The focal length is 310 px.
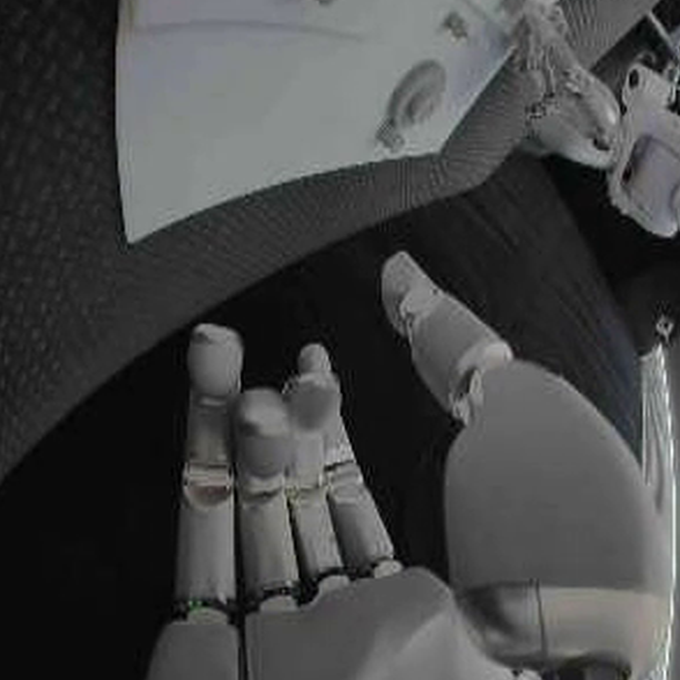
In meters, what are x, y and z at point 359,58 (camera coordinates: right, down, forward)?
(0.006, -0.159, 0.190)

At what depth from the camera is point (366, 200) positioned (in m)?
0.415

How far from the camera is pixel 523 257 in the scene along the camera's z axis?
61.42 inches

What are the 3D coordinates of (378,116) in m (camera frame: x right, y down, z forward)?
(0.029, -0.167, 0.263)

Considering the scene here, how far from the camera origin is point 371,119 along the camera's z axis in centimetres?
25.9

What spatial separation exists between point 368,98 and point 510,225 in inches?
67.33

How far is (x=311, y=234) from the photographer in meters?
0.381

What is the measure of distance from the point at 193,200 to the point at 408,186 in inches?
14.55

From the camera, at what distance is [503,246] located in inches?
59.77

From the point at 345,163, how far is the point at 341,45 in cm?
12.4

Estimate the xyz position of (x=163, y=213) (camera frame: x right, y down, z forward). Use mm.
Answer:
(-116, -67, 184)

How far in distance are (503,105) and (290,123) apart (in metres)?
0.425

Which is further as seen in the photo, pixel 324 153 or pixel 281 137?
pixel 324 153

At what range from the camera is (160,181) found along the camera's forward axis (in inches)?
6.44

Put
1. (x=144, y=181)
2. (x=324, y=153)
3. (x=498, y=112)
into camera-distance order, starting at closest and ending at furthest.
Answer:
(x=144, y=181)
(x=324, y=153)
(x=498, y=112)

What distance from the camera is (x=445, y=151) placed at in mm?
451

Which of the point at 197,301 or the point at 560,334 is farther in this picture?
the point at 560,334

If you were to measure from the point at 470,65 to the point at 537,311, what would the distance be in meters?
1.532

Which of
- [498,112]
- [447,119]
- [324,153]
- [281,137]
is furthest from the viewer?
[498,112]

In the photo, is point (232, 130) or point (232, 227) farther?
point (232, 227)

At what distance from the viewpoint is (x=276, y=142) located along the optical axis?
0.211 metres

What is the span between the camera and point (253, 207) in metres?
0.261
